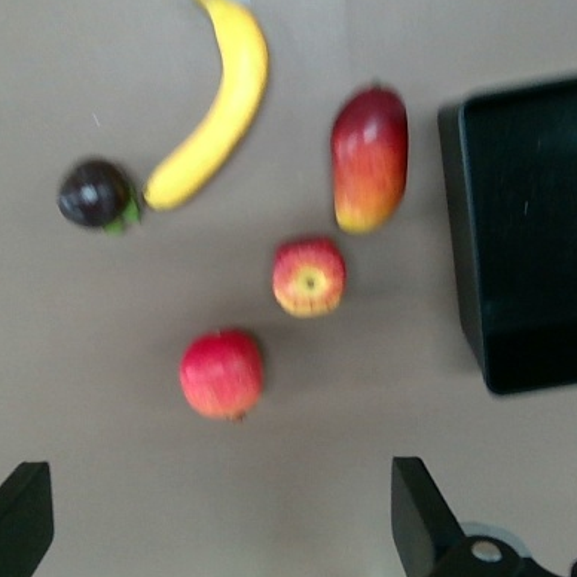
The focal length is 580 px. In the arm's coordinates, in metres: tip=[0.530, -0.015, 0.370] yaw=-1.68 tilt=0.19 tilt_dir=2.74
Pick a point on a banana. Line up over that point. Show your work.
Banana: pixel (186, 170)
Spot straight below the gripper: (273, 212)
Error right in the picture ≈ -0.070 m
Error up in the picture ≈ 0.044 m
Picture right, in the arm's axes = (cos(yaw), sin(yaw)) = (cos(-1.68), sin(-1.68)) = (-0.109, -0.994)
Picture up, in the arm's axes = (-sin(yaw), cos(yaw)) = (0.994, -0.109)
Move = error right × picture right + error up × picture up = -0.070 × (-0.109, -0.994) + 0.044 × (0.994, -0.109) = (0.051, 0.065) m
Goal = tip + move = (0.530, -0.015) + (0.051, 0.065) = (0.581, 0.050) m
Distance to move = √(0.051² + 0.065²) = 0.083 m
Already lined up (within 0.02 m)? 0.083 ≥ 0.02, so no
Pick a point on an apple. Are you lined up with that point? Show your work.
Apple: pixel (308, 278)
Spot straight below the gripper: (273, 212)
Error right in the picture ≈ 0.031 m
Error up in the picture ≈ -0.045 m
Picture right, in the arm's axes = (cos(yaw), sin(yaw)) = (cos(-1.68), sin(-1.68)) = (-0.109, -0.994)
Picture up, in the arm's axes = (-sin(yaw), cos(yaw)) = (0.994, -0.109)
Move = error right × picture right + error up × picture up = 0.031 × (-0.109, -0.994) + (-0.045) × (0.994, -0.109) = (-0.048, -0.026) m
Goal = tip + move = (0.530, -0.015) + (-0.048, -0.026) = (0.482, -0.041) m
Distance to move = √((-0.048)² + (-0.026)²) = 0.055 m
Lined up (within 0.02 m)? 0.055 ≥ 0.02, so no
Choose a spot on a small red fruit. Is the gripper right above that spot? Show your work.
Small red fruit: pixel (222, 366)
Spot straight below the gripper: (273, 212)
Error right in the picture ≈ -0.043 m
Error up in the picture ≈ -0.124 m
Picture right, in the arm's axes = (cos(yaw), sin(yaw)) = (cos(-1.68), sin(-1.68)) = (-0.109, -0.994)
Picture up, in the arm's axes = (-sin(yaw), cos(yaw)) = (0.994, -0.109)
Move = error right × picture right + error up × picture up = -0.043 × (-0.109, -0.994) + (-0.124) × (0.994, -0.109) = (-0.119, 0.056) m
Goal = tip + move = (0.530, -0.015) + (-0.119, 0.056) = (0.411, 0.041) m
Distance to move = √((-0.119)² + 0.056²) = 0.132 m
Lined up (within 0.02 m)? 0.132 ≥ 0.02, so no
